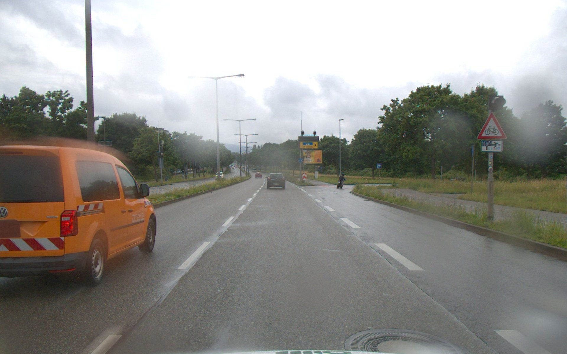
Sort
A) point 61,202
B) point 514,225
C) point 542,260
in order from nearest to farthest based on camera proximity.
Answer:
point 61,202
point 542,260
point 514,225

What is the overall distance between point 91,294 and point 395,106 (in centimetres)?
5917

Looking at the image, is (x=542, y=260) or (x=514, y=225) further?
(x=514, y=225)

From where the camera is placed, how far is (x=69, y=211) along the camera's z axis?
5556 millimetres

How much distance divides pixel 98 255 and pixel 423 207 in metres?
14.8

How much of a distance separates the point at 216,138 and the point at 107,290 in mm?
42147

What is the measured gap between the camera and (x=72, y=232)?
5.52 metres

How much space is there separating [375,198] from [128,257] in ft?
68.1

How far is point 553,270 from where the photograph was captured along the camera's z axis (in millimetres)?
7558

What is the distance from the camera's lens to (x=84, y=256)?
6.01 m

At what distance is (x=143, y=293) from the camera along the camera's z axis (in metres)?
5.86

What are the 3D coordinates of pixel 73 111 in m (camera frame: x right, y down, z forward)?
(-26.13, -7.25, 57.94)

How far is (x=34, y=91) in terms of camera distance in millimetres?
57098

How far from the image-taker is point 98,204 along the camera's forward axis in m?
6.40

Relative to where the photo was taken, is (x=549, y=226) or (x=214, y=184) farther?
(x=214, y=184)

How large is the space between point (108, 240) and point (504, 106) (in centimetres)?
6954

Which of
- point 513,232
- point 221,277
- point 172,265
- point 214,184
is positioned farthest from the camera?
point 214,184

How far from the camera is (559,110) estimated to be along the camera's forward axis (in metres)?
71.7

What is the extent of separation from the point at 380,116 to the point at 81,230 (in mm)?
59273

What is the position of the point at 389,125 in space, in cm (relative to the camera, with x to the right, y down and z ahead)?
(1312, -602, 6182)

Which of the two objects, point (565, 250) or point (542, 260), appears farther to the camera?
point (565, 250)

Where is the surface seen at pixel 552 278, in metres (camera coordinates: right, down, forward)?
(3.85, 1.46, 6.94)

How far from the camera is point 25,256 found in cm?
476
